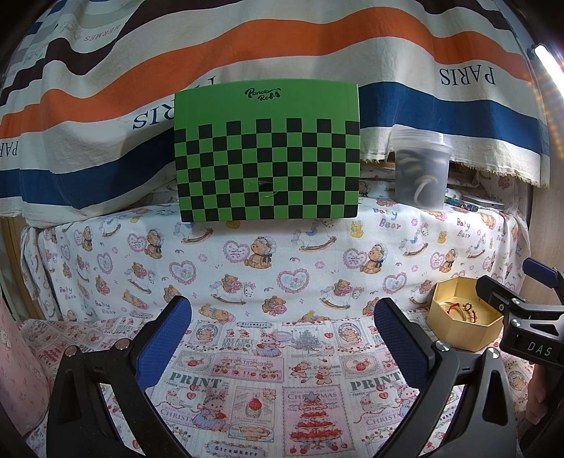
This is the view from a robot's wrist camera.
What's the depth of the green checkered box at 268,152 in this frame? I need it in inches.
6.9 inches
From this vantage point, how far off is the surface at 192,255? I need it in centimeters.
23.0 centimeters
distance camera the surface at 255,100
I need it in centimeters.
15.9 centimeters
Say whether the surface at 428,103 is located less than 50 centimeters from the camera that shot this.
yes
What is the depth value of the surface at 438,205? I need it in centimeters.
23.2 centimeters
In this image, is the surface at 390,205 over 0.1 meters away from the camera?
yes
